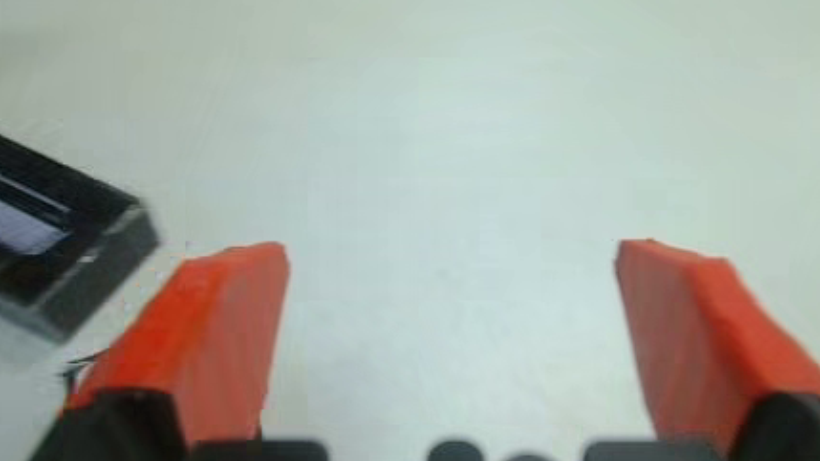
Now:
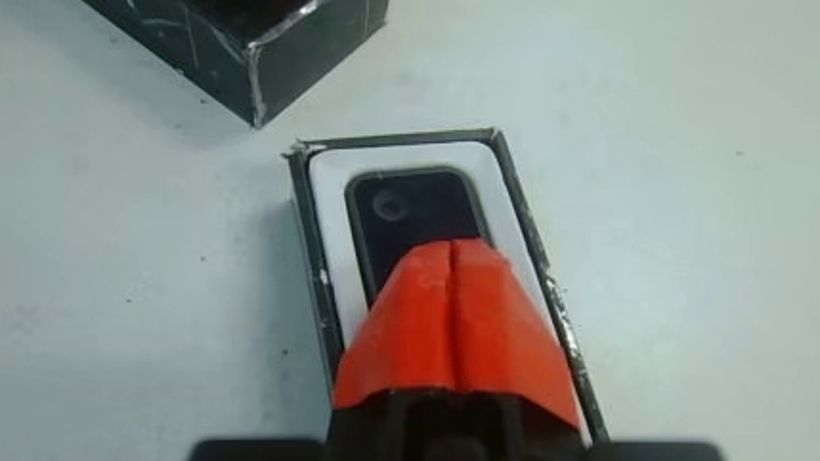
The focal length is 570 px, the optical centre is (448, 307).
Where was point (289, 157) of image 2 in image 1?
[65, 374]
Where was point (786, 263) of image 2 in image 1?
[479, 351]
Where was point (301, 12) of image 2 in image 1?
[70, 272]
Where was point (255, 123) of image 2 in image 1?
[59, 344]
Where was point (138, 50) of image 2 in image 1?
out of view
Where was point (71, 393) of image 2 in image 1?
out of view
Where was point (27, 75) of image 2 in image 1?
out of view
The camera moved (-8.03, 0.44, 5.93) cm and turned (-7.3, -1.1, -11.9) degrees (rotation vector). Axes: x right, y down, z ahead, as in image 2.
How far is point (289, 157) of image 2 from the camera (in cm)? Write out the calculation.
In image 1: (65, 374)
Lens distortion: small
Corrected for the turn = (65, 374) rotated by (7.3, 1.1, 11.9) degrees = (82, 223)
Parallax in x = 82 − 289 = -207 px
Pixels from centre = 82 − 448 = -366 px
Depth = (focal length × move right − pixels from centre × move ahead) / parallax = (570 × (-8.03) − (-366) × 5.93) / (-207) = (-4577.1 − (-2170.38)) / (-207) = -2406.72 / (-207) = 11.6 cm
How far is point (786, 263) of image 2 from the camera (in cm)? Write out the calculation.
In image 1: (479, 351)
Lens distortion: small
Corrected for the turn = (479, 351) rotated by (7.3, 1.1, 11.9) degrees = (488, 285)
Parallax in x = 488 − 786 = -298 px
Pixels from centre = 488 − 448 = 40 px
Depth = (focal length × move right − pixels from centre × move ahead) / parallax = (570 × (-8.03) − 40 × 5.93) / (-298) = (-4577.1 − 237.2) / (-298) = -4814.3 / (-298) = 16.2 cm
